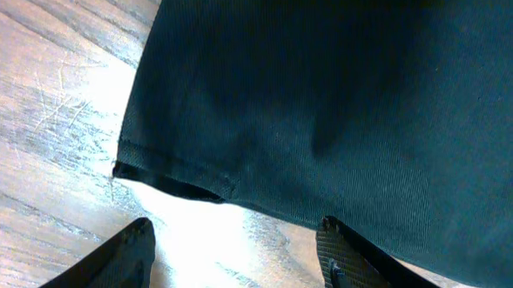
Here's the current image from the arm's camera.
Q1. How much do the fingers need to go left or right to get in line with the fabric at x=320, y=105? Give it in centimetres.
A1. 3.3 centimetres to the right, roughly.

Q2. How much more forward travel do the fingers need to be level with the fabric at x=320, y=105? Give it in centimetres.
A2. Roughly 3.1 centimetres.

